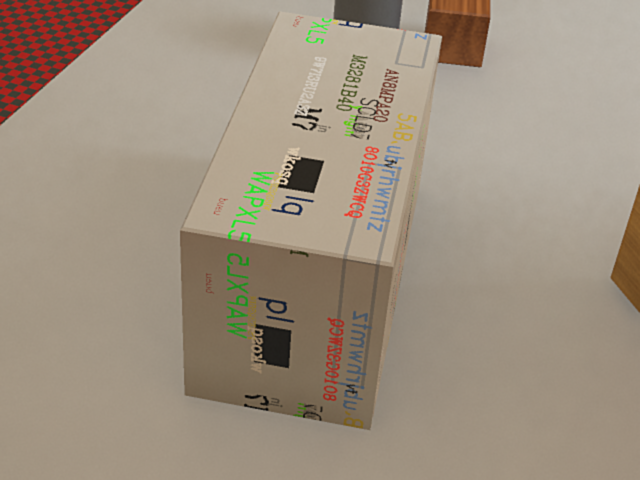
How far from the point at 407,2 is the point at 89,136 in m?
0.19

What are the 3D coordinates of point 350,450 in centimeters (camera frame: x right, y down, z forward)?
(1.0, 6.6, 34.7)

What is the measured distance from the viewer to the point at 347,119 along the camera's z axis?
35.9 centimetres

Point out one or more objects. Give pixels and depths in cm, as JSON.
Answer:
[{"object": "box", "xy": [308, 221], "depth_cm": 31.8}]

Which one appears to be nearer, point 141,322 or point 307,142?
point 307,142

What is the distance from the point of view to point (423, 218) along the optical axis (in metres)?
0.44

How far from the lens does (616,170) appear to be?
1.537ft

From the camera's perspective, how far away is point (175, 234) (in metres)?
0.42

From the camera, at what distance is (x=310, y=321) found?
326mm

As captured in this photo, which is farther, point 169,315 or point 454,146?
point 454,146

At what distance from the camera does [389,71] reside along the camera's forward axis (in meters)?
0.38

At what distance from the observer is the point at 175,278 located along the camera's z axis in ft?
1.32

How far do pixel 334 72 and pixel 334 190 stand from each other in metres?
0.07

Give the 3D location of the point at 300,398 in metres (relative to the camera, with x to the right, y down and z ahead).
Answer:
(-0.006, 0.050, 0.349)

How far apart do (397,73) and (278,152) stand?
0.207 ft

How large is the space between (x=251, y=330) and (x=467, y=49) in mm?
236

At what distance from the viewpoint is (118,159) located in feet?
1.49

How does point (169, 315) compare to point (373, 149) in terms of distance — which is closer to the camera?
point (373, 149)
